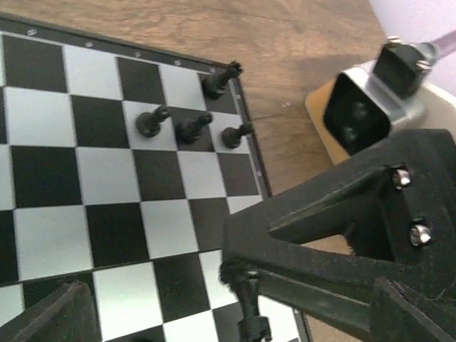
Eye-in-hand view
**How much lateral travel brings the tool tip in line with the black pawn located at (147,123)? A rough figure will do.**
5 centimetres left

**Should the TCP slide left or right to align with the board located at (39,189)?**
left

**How far does the arm still need to advance before the fingertips are even with the black pawn located at (147,123)? A rough figure will do.**
15 centimetres

**Compute the distance along the gripper's forward axis from the finger tips to the board. A rough figure will do.**
9 centimetres

